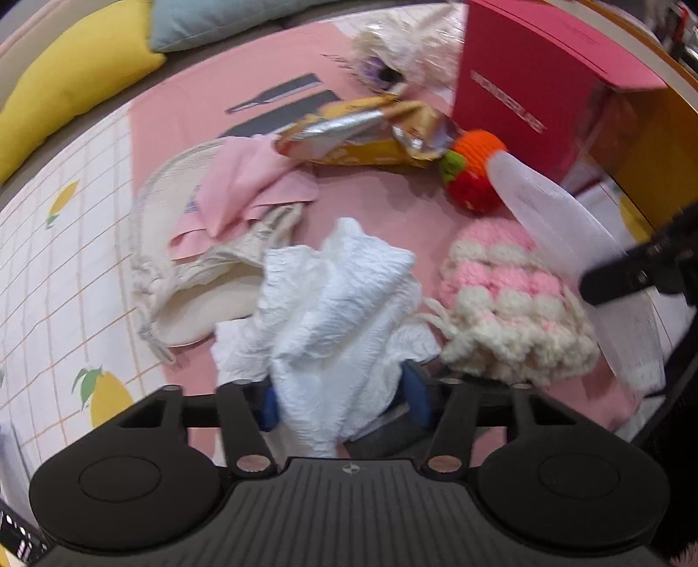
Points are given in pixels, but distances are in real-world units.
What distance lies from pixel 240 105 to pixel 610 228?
0.354m

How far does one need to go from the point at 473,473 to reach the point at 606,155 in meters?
0.245

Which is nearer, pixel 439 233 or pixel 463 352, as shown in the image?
pixel 463 352

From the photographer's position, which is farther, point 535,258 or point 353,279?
point 535,258

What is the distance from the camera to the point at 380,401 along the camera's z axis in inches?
4.99

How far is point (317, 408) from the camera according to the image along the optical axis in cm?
11.0

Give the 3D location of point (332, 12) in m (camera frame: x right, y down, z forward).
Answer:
(-0.031, -0.480, 0.407)

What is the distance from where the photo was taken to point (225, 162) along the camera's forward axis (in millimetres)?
198

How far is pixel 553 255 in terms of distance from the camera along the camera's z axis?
13.8 centimetres

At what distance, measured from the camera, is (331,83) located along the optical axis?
27.7 centimetres

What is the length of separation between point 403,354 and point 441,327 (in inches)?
1.14

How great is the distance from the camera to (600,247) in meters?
0.117

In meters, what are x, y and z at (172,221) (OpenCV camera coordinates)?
(-0.127, -0.050, 0.204)

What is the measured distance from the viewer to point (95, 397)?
0.168m

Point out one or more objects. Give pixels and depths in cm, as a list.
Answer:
- crumpled white cloth (340, 297): 11.4 cm
- pink-and-cream knitted hat (506, 288): 13.9 cm
- cream drawstring bag (205, 279): 17.5 cm
- snack wrapper (362, 140): 19.4 cm
- red knitted strawberry (471, 192): 18.7 cm
- pink cloth (244, 183): 19.3 cm

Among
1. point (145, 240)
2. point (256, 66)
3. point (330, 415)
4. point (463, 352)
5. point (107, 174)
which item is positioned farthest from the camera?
point (256, 66)

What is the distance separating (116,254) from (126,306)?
0.054 metres

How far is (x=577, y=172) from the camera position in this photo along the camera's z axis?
168 mm
